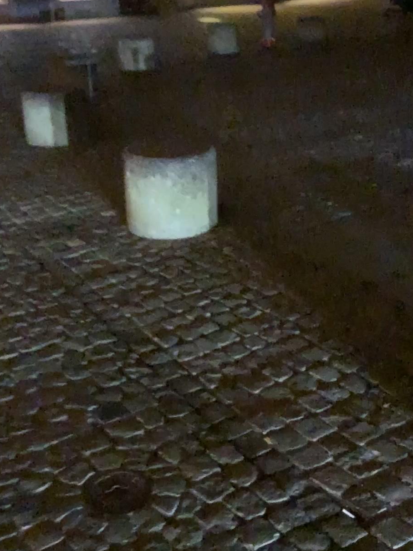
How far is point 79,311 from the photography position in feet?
9.74

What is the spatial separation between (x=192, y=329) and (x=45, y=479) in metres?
0.98

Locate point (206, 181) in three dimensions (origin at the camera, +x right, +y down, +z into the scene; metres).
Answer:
(0.00, -0.48, 3.75)

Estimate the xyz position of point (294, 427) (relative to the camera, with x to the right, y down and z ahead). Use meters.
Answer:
(0.27, 0.47, 2.23)

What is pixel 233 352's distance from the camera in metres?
2.65

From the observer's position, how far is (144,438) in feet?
7.15

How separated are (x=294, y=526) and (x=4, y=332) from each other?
4.76ft

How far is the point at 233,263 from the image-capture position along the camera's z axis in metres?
3.38

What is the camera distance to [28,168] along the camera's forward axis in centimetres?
490

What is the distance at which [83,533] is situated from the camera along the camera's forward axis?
5.93 ft

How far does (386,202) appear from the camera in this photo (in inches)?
160

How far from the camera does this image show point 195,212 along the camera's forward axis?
3.72 metres

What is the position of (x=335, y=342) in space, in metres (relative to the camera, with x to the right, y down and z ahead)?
(0.48, 0.25, 2.70)

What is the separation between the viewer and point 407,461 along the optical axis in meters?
2.06

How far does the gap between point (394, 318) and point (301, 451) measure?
3.02 ft
